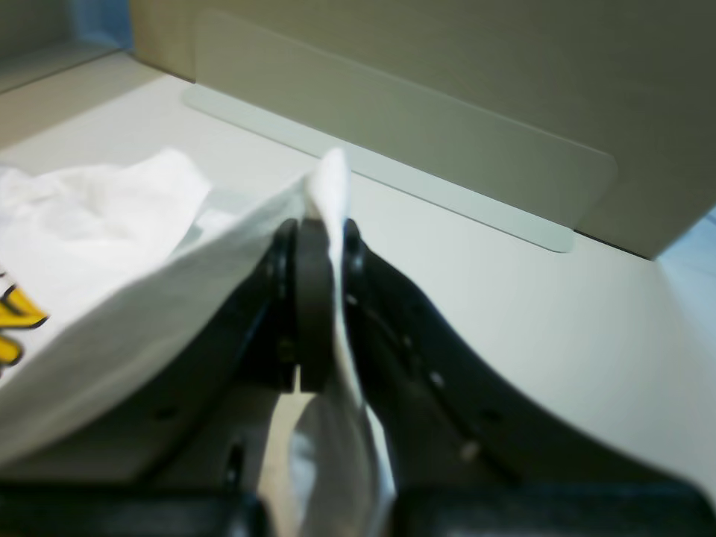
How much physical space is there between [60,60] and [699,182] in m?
0.781

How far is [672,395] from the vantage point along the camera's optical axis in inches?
15.13

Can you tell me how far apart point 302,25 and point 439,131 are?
0.653 ft

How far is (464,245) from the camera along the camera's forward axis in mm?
467

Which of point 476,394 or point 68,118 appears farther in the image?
point 68,118

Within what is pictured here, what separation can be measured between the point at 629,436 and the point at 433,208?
0.974 feet

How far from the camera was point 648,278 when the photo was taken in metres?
0.500

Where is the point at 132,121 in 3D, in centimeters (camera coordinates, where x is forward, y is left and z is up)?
(48.3, 27.0, 17.5)

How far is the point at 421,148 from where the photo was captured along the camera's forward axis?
20.30 inches

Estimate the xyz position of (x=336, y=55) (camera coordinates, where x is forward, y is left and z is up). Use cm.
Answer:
(47.5, 2.5, 24.7)

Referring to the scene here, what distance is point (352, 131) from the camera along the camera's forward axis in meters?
0.535

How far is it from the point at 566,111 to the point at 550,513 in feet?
1.575

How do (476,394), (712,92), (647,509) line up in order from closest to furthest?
(647,509)
(476,394)
(712,92)

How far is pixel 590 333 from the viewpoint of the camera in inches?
16.42

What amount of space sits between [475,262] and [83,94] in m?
0.515

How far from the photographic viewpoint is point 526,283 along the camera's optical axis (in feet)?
1.463

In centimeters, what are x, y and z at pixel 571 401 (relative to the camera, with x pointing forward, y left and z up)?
(35.7, -18.6, -11.6)

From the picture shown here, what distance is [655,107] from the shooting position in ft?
1.313

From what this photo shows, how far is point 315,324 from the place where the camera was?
9.4cm

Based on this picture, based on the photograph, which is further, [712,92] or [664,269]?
[664,269]

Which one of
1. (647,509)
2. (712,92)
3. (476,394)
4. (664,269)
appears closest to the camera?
(647,509)

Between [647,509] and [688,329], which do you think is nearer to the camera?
[647,509]

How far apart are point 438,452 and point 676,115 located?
0.483 m
